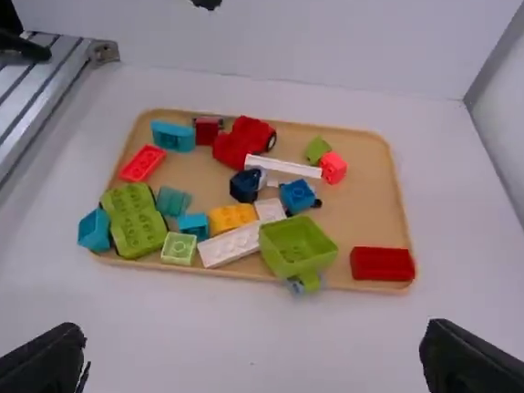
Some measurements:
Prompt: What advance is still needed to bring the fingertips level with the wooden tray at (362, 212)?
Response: 346 millimeters

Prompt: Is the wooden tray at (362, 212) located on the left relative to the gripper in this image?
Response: no

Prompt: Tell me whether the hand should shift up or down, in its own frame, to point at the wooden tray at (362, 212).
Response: down

